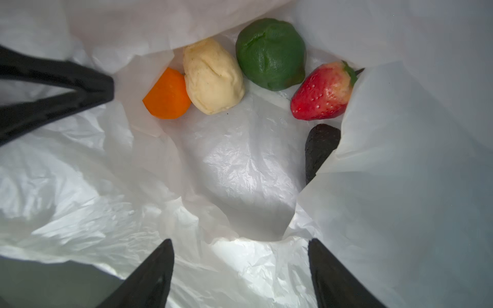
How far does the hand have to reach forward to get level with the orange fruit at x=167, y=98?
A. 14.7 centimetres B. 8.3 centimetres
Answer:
A. 14.7 centimetres
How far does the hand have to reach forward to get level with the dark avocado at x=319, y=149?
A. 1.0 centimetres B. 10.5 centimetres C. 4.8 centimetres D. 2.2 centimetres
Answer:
B. 10.5 centimetres
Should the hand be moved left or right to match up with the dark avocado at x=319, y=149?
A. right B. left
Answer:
A. right
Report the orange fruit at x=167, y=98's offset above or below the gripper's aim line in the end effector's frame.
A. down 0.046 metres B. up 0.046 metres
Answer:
B. up 0.046 metres
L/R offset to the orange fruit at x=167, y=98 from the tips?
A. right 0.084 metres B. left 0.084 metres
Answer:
B. left 0.084 metres
